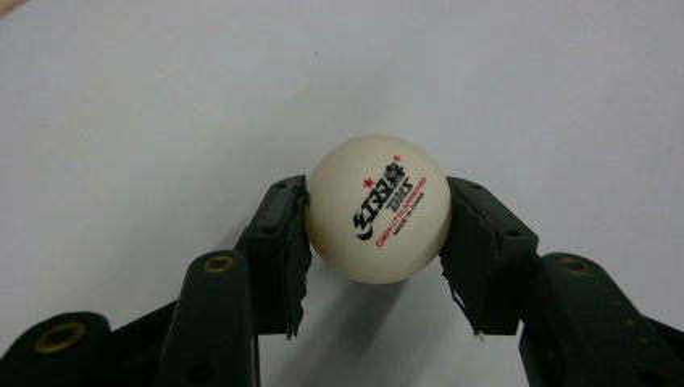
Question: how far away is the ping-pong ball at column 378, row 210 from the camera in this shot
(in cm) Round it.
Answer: 7 centimeters

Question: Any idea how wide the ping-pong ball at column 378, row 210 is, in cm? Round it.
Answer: 3 centimeters

